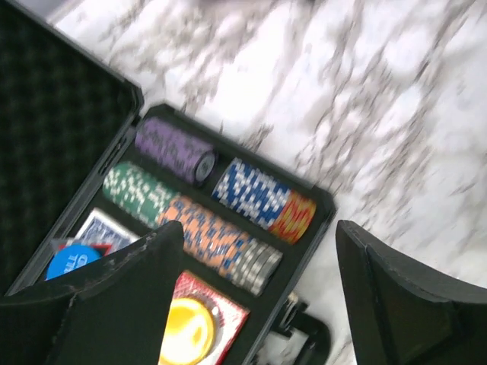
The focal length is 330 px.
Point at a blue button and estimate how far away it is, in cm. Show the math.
Location: (77, 255)
Edges: (48, 268), (92, 248)
Apparent size = sqrt((92 - 48)**2 + (268 - 248)**2) = 48 px
True size ~ 4.1 cm
Distance from the camera = focal length * true size / apparent size = 330 * 4.1 / 48 = 28.2 cm
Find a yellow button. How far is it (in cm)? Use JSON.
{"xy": [187, 342], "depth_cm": 24.6}
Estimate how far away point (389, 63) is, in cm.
36.0
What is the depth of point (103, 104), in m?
0.327
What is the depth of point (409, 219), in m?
0.319
